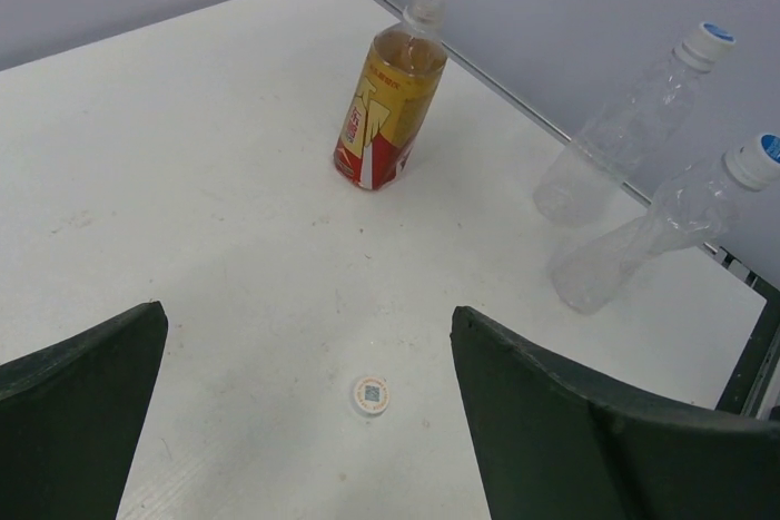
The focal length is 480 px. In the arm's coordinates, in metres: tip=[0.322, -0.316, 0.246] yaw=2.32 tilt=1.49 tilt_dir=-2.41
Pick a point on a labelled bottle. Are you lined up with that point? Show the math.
Labelled bottle: pixel (406, 58)
Where the gripper would land if it went straight down: (248, 466)
Error right in the image: about 0.086 m
Error up in the image: about 0.274 m
Image right, in the arm's axes = (cos(yaw), sin(yaw)) = (cos(2.32), sin(2.32)) = (-0.681, 0.732)
Image up, in the arm's axes = (-sin(yaw), cos(yaw)) = (-0.732, -0.681)
Move = error right * image right + error up * image up = 0.086 * (-0.681, 0.732) + 0.274 * (-0.732, -0.681) = (-0.259, -0.124) m
Target = tip + move = (0.322, -0.316) + (-0.259, -0.124) = (0.063, -0.440) m
Length of the move = sqrt((-0.259)^2 + (-0.124)^2) = 0.287 m
Lined up (within 0.02 m)? 0.287 >= 0.02, so no
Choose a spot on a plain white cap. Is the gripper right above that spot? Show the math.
Plain white cap: pixel (422, 13)
Where the gripper would land if it went straight down: (248, 466)
Error right in the image: about 0.088 m
Error up in the image: about 0.286 m
Image right, in the arm's axes = (cos(yaw), sin(yaw)) = (cos(2.32), sin(2.32)) = (-0.681, 0.732)
Image up, in the arm's axes = (-sin(yaw), cos(yaw)) = (-0.732, -0.681)
Move = error right * image right + error up * image up = 0.088 * (-0.681, 0.732) + 0.286 * (-0.732, -0.681) = (-0.269, -0.130) m
Target = tip + move = (0.322, -0.316) + (-0.269, -0.130) = (0.053, -0.446) m
Length of the move = sqrt((-0.269)^2 + (-0.130)^2) = 0.299 m
Lined up (within 0.02 m)? 0.299 >= 0.02, so no
